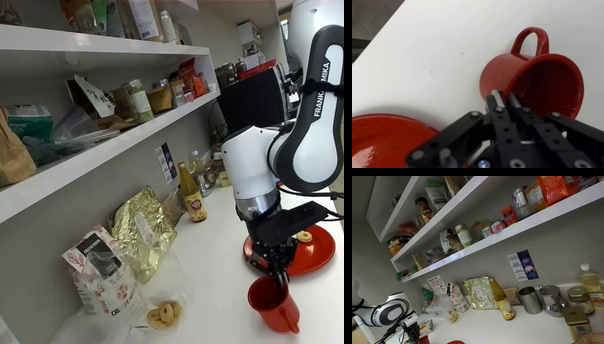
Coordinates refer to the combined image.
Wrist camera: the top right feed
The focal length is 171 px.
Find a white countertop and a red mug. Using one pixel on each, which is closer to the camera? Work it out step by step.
White countertop: pixel (414, 77), depth ≈ 25.3 cm
Red mug: pixel (545, 81), depth ≈ 21.8 cm
Comparison: 21.8 < 25.3
Closer to the camera: red mug
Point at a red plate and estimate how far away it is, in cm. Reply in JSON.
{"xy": [391, 137], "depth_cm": 25.5}
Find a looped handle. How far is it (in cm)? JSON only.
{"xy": [543, 43], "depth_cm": 17.3}
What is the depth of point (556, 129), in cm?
9.9
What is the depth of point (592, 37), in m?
0.259
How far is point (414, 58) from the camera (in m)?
0.248
